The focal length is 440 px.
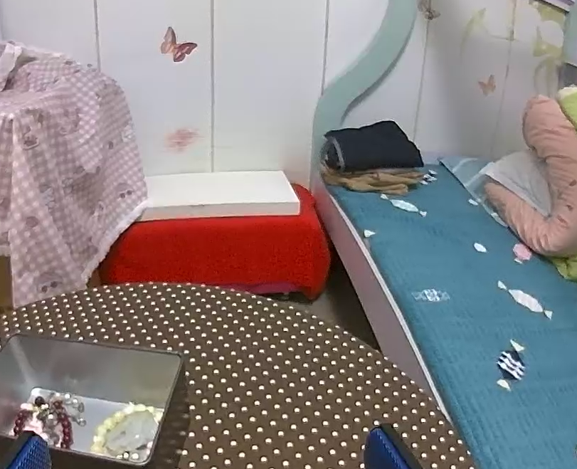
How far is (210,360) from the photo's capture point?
1.247 ft

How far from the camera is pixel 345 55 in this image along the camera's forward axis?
1583 millimetres

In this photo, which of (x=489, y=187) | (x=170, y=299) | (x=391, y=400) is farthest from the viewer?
(x=489, y=187)

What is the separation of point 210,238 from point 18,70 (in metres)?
0.895

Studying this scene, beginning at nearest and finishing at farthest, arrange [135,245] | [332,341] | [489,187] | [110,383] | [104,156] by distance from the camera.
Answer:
[110,383] < [332,341] < [104,156] < [135,245] < [489,187]

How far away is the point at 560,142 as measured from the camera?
1.218 meters

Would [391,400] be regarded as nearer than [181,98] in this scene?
Yes

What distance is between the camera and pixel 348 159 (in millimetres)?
1476

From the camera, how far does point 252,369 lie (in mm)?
375

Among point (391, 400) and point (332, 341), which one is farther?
point (332, 341)

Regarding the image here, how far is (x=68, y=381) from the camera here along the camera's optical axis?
1.026 ft

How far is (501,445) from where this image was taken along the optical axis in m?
0.646

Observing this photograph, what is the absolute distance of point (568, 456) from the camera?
2.048ft

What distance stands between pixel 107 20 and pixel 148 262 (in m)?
0.896

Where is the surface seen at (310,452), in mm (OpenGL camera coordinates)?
(21, -162, -303)

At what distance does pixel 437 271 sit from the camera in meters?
1.114

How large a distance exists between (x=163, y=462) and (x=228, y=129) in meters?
1.520

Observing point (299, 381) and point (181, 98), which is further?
point (181, 98)

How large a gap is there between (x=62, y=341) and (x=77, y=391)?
0.189 ft

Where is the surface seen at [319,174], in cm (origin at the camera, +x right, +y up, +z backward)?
(12.0, 22.5, -164.3)

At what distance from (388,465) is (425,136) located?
1833mm

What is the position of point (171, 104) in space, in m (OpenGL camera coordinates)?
(-0.414, 0.498, -1.558)

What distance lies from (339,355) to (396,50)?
58.32 inches
